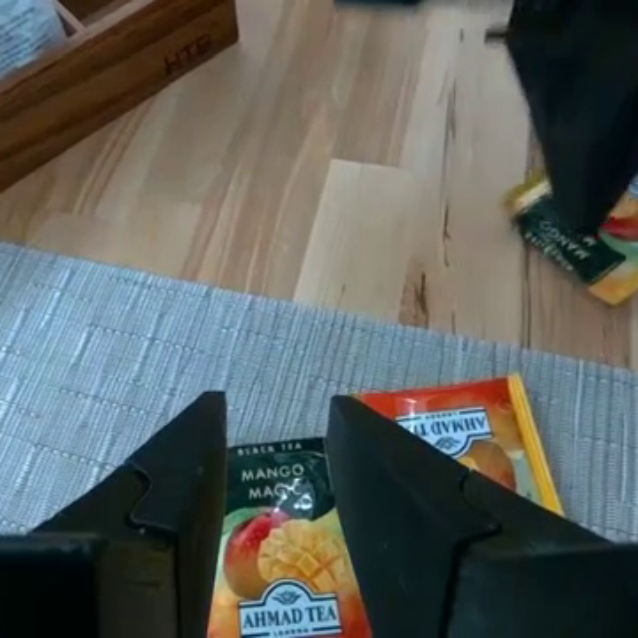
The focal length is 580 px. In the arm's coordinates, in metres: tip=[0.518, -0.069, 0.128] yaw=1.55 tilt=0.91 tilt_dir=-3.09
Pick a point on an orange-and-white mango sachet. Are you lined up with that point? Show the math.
Orange-and-white mango sachet: pixel (277, 559)
Where the gripper would land if it went straight down: (294, 541)
Gap right in the picture ≈ -0.006 m
Gap up in the picture ≈ -0.006 m
Picture right, in the arm's axes = (cos(yaw), sin(yaw)) = (cos(1.55), sin(1.55)) = (0.021, 1.000)
Picture up, in the arm's axes = (-sin(yaw), cos(yaw)) = (-1.000, 0.021)
Move = gap right * picture right + gap up * picture up = -0.006 * (0.021, 1.000) + (-0.006) * (-1.000, 0.021) = (0.006, -0.006) m
Target = tip + move = (0.518, -0.069) + (0.006, -0.006) = (0.524, -0.075) m
Distance to move = sqrt(0.006^2 + (-0.006)^2) = 0.008 m
Lined up (within 0.02 m)? 0.008 < 0.02, so yes
